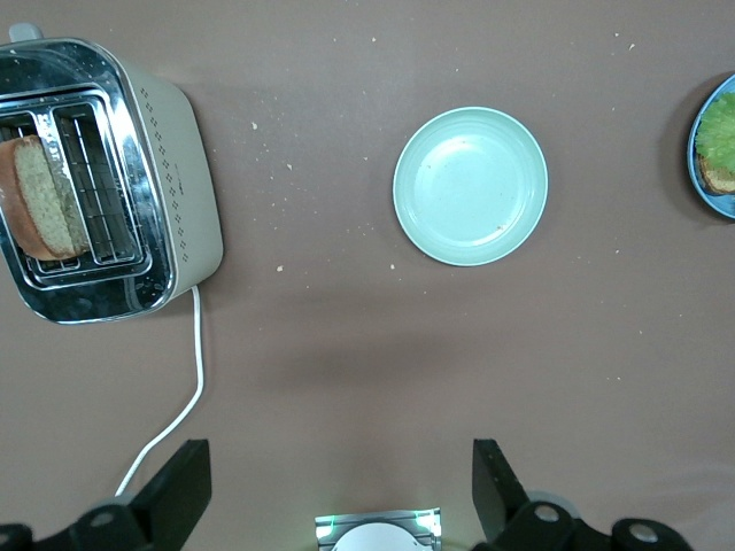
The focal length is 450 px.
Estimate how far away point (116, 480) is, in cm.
65.9
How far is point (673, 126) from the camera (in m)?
0.575
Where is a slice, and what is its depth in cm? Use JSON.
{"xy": [41, 212], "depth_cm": 36.3}
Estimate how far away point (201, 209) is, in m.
0.506
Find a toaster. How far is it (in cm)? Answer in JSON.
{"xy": [116, 129], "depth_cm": 38.2}
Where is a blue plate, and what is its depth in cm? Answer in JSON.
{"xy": [471, 180], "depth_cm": 57.5}
